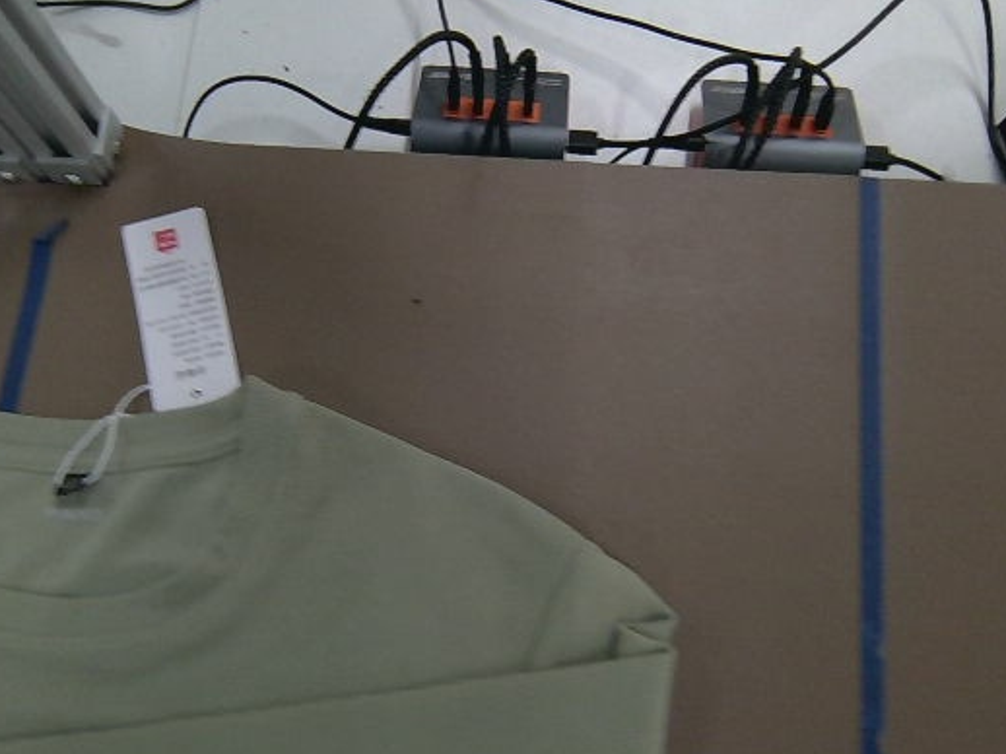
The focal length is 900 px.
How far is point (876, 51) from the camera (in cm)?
57.4
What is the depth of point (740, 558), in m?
0.397
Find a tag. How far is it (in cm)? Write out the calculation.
Pixel: (171, 263)
Opposite edges: (138, 317), (224, 300)
Size in the image = √((224 - 138)² + (317 - 300)²) = 88 px
Real size ≈ 4.1 cm
Distance = focal length · real size / size in the image = 900 · 4.1 / 88 = 41.9 cm
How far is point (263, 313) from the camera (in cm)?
42.9
